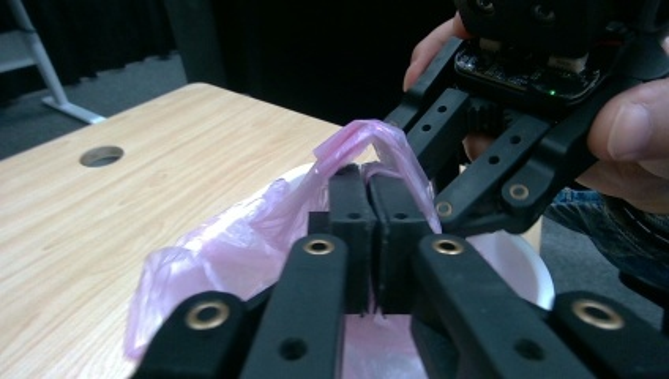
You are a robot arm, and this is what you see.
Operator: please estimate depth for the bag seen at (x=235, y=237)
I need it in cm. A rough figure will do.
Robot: around 12 cm
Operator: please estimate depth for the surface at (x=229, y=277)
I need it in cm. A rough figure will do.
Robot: around 12 cm
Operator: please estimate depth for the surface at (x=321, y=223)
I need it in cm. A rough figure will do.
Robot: around 9 cm
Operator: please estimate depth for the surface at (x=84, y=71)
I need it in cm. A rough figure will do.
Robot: around 214 cm
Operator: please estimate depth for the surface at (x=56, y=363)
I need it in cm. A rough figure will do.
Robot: around 24 cm
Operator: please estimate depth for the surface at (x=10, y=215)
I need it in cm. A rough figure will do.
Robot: around 35 cm
